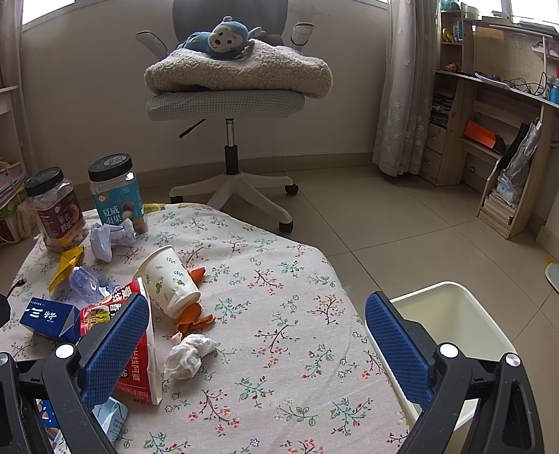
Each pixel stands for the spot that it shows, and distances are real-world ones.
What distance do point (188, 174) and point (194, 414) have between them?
129.4 cm

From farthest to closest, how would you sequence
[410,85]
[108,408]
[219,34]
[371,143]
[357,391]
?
[371,143] → [410,85] → [219,34] → [357,391] → [108,408]

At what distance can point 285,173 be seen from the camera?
58.22 inches

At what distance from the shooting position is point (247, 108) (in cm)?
68.8

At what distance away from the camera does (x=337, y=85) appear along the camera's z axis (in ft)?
4.39

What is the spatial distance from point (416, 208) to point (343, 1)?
1218mm

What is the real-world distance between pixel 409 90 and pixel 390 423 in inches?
56.20

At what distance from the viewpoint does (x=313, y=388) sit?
26.2 centimetres

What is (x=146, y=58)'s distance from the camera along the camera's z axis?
0.97 meters

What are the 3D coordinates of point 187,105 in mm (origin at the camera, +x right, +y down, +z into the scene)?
(-245, -331, 639)

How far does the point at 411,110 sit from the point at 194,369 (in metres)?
1.50

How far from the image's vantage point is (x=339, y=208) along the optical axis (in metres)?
1.17

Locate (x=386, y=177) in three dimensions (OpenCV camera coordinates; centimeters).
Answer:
(64.6, -29.2, 149.3)

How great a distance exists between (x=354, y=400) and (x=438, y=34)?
6.778 ft

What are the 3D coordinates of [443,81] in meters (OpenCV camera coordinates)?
(1.044, -0.884, 1.239)

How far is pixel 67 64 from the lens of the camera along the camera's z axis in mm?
806

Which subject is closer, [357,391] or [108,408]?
[108,408]

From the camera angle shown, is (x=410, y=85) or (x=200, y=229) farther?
(x=410, y=85)

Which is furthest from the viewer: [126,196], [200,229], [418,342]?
[200,229]

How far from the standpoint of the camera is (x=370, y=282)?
2.578 feet

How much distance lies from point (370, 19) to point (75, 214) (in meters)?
1.72

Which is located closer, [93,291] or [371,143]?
[93,291]

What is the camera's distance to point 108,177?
16.05 inches
